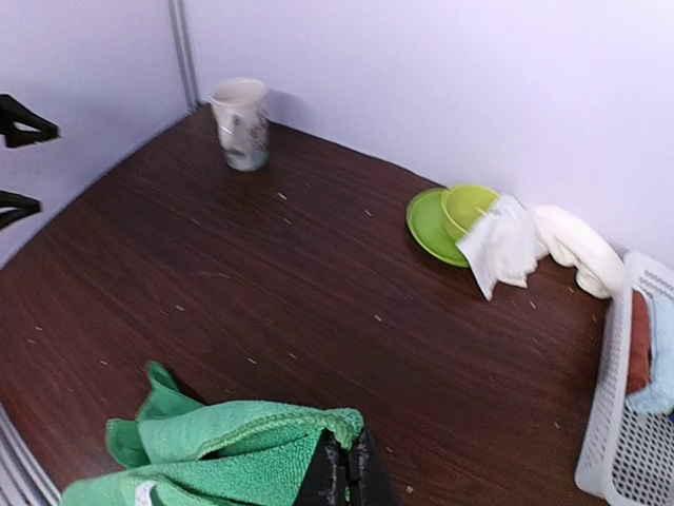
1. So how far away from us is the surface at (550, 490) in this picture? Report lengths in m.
0.292 metres
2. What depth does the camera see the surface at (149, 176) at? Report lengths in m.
0.578 metres
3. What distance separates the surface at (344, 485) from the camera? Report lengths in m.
0.066 metres
